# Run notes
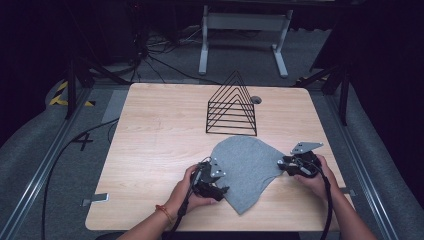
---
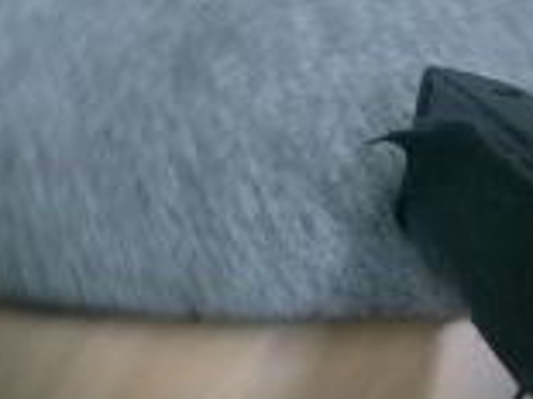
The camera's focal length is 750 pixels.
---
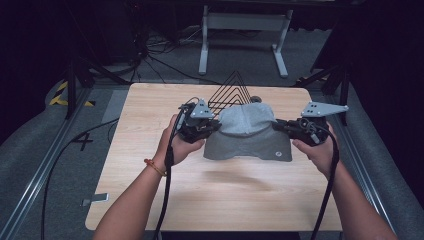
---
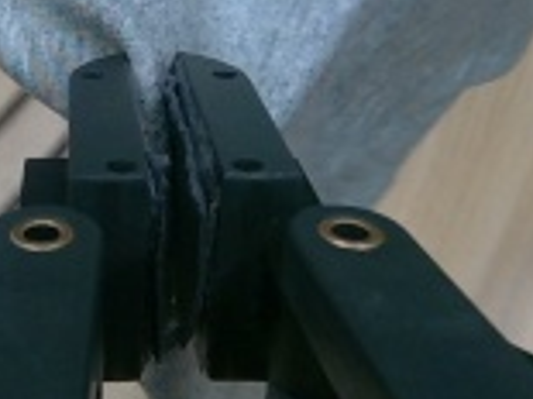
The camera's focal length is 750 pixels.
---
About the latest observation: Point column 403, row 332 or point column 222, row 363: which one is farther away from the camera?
point column 222, row 363
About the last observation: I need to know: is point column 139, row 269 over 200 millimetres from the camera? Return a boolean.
false
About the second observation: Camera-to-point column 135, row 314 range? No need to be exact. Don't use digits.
one hundred twenty-one millimetres
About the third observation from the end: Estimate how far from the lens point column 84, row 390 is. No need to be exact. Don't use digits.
one hundred sixteen millimetres
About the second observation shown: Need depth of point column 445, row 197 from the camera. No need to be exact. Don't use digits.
one hundred five millimetres
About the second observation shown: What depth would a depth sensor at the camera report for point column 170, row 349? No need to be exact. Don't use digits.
one hundred twenty-one millimetres
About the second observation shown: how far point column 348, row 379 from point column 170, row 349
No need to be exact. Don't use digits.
twenty-eight millimetres
